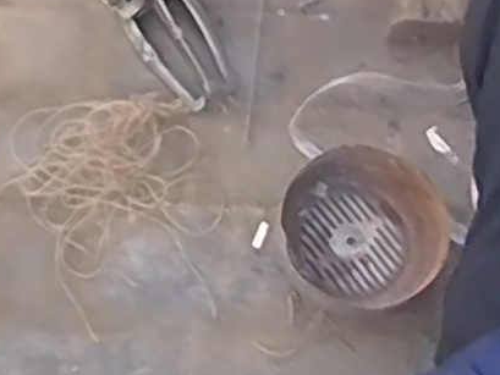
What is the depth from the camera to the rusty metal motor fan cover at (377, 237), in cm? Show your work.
Opposite edges: (280, 222), (455, 224)
Actual span across the line of sight ≈ 19.0 cm
Span in the image = √((455 - 280)² + (224 - 222)²) = 175 px
Focal length ≈ 870 px
Distance from the camera = focal length · actual span / span in the image = 870 · 19.0 / 175 = 94.5 cm
